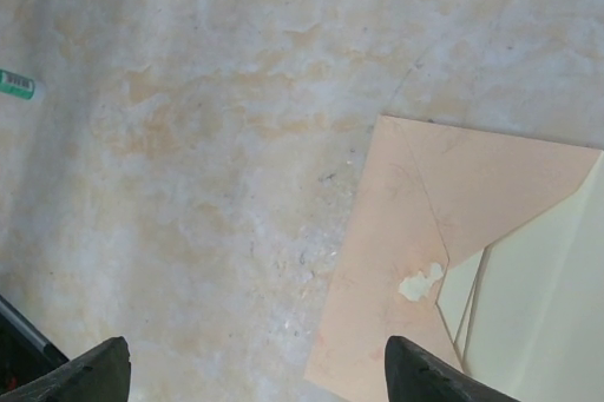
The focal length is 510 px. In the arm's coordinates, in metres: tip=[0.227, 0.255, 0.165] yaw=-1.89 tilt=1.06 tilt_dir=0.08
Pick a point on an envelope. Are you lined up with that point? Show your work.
Envelope: at (490, 263)
Where the gripper would land if lowered straight down: (423, 330)
Gap right in the picture ≈ 0.035 m
Gap up in the picture ≈ 0.035 m
Picture right, in the arm's axes = (cos(yaw), sin(yaw)) = (cos(-1.89), sin(-1.89)) = (-0.314, -0.949)
Picture up, in the arm's axes = (-sin(yaw), cos(yaw)) = (0.949, -0.314)
Move = gap right × picture right + gap up × picture up = 0.035 × (-0.314, -0.949) + 0.035 × (0.949, -0.314) = (0.022, -0.044) m
New position = tip + move = (0.227, 0.255) + (0.022, -0.044) = (0.249, 0.211) m
Length of the move = √(0.022² + (-0.044)²) = 0.049 m
Lined up (within 0.02 m)? 0.049 ≥ 0.02, so no
